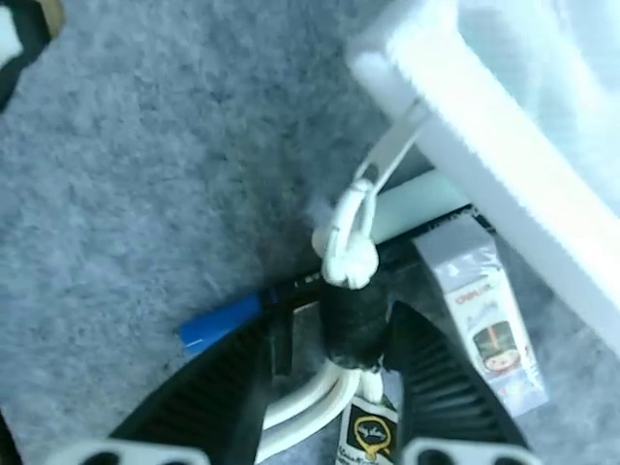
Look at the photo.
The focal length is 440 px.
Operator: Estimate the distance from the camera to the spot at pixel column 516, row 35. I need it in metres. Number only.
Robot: 0.106
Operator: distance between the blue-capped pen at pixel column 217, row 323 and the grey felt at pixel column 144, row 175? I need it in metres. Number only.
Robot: 0.045
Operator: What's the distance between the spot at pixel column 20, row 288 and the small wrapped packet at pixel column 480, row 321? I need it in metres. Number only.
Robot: 0.125
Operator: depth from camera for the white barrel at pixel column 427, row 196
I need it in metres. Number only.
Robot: 0.111
